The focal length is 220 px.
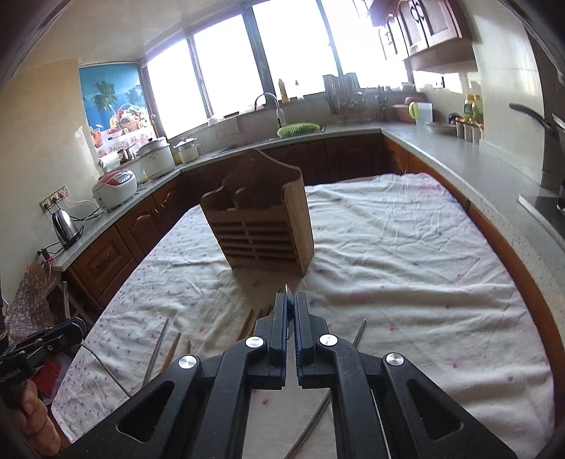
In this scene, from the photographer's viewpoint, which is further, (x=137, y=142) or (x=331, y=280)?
(x=137, y=142)

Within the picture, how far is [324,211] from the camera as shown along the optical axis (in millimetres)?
469

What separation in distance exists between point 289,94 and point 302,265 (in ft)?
5.811

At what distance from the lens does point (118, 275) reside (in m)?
0.916

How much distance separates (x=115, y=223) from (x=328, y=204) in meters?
1.115

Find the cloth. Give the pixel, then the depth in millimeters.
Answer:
(405, 247), 316 millimeters

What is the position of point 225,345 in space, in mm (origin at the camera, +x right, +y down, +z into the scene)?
(-78, 132, 248)

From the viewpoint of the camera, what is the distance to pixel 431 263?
273 mm

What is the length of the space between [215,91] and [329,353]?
234.9 cm

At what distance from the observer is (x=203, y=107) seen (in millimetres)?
1789

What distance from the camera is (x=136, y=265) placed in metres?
1.046

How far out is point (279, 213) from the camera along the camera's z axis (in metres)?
0.272

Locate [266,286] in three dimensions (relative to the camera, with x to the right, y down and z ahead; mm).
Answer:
(-31, 67, 324)

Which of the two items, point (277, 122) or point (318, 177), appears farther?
point (277, 122)

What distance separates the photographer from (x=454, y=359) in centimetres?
15.4

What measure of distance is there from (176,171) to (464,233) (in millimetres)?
1688

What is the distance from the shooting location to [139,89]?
60.19 inches

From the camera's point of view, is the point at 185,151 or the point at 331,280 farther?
the point at 185,151
